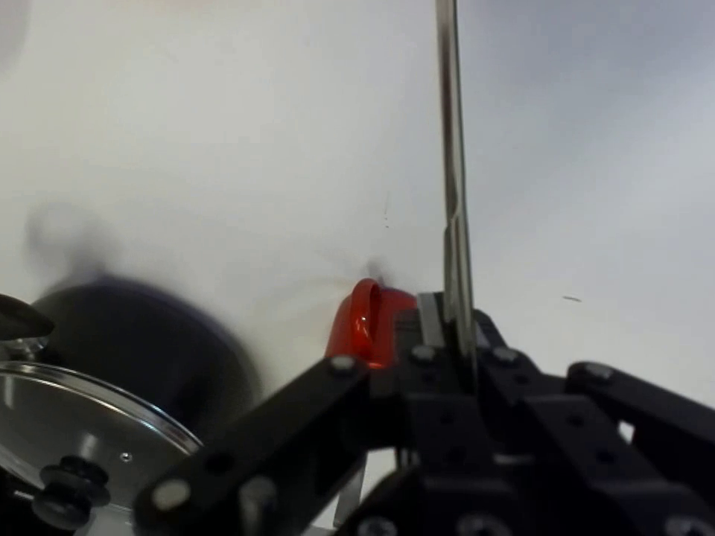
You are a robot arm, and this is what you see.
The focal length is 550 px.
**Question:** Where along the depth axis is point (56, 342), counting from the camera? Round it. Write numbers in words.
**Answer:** Fifteen inches.

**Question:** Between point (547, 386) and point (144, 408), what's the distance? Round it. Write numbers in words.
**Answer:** Thirteen inches.

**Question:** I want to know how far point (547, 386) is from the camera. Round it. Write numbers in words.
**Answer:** Five inches.

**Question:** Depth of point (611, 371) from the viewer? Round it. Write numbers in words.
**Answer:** Five inches.

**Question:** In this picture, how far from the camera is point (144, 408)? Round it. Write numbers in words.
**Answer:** Fifteen inches.

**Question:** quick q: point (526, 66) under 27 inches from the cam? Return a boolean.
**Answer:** True

